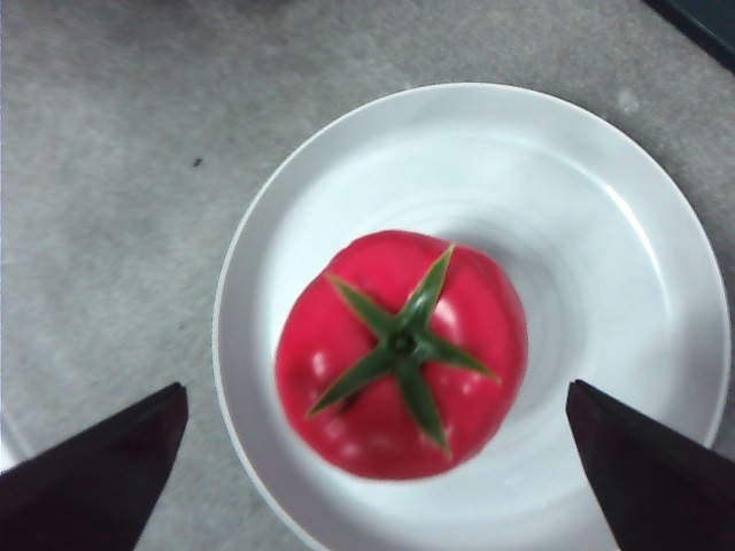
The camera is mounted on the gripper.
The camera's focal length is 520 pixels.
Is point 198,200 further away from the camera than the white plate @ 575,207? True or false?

true

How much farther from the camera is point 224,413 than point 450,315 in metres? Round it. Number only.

0.06

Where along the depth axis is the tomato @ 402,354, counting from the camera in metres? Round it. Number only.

0.14

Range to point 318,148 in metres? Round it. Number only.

0.21

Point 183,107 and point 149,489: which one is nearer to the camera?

point 149,489

